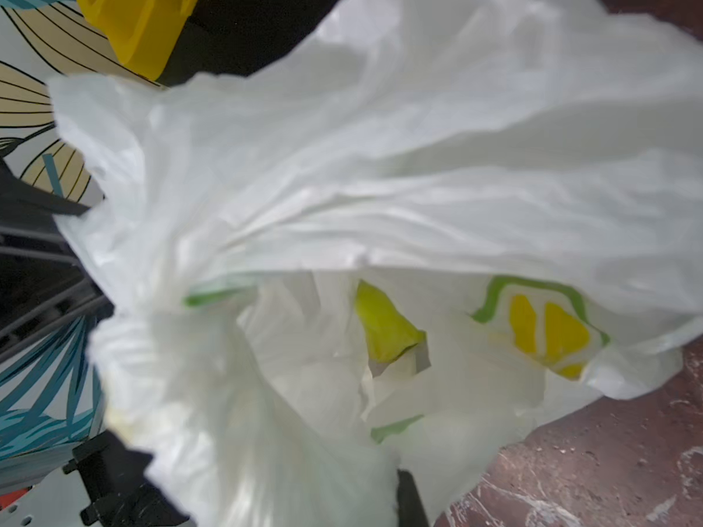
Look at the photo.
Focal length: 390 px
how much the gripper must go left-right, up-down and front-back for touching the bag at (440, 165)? 7 mm right, then 75 mm up, then 8 mm back.
